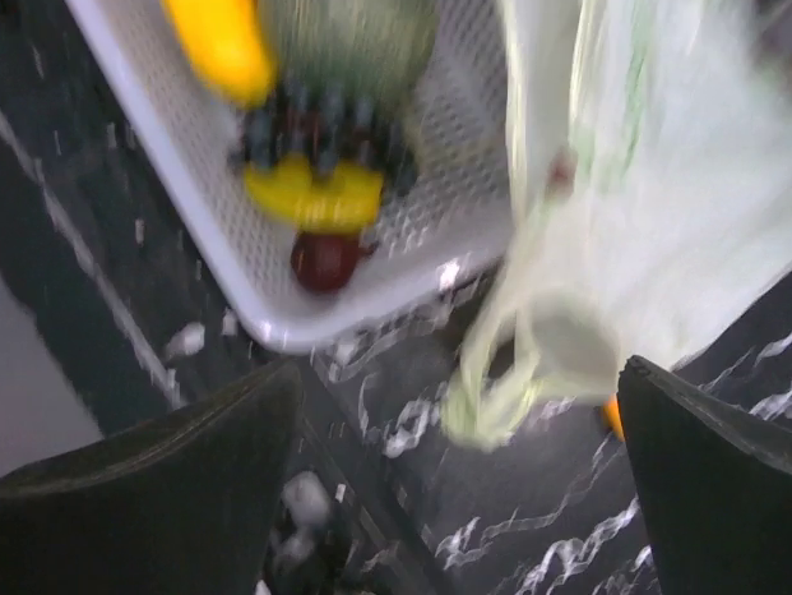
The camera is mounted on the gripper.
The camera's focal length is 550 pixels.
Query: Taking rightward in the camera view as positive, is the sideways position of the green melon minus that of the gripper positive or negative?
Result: negative
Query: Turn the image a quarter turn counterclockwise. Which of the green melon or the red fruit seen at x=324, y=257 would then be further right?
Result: the red fruit
